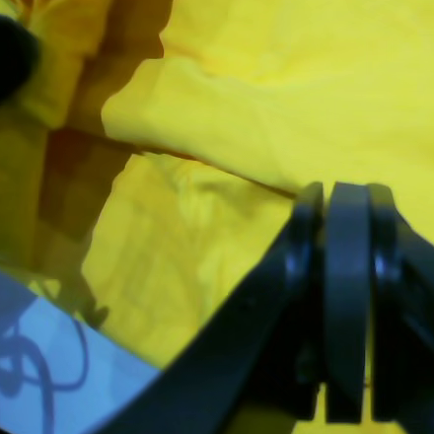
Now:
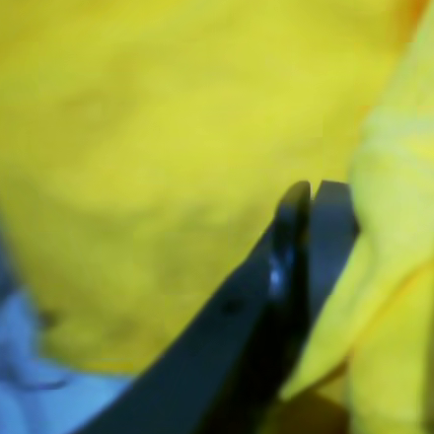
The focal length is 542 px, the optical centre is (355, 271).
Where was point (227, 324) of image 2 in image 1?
on the gripper
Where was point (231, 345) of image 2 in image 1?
on the gripper
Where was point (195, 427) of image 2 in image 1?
on the gripper
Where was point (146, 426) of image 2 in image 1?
on the gripper
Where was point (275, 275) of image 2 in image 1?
on the gripper
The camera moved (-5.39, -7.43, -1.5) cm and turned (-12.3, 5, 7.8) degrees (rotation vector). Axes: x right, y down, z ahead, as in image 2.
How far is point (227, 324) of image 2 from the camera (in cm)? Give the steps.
In image 1: it moves with the camera, so can't triangulate
Depth by eye ≈ 8.0 cm
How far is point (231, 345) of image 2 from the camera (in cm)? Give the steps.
In image 1: it moves with the camera, so can't triangulate
Depth by eye ≈ 7.5 cm
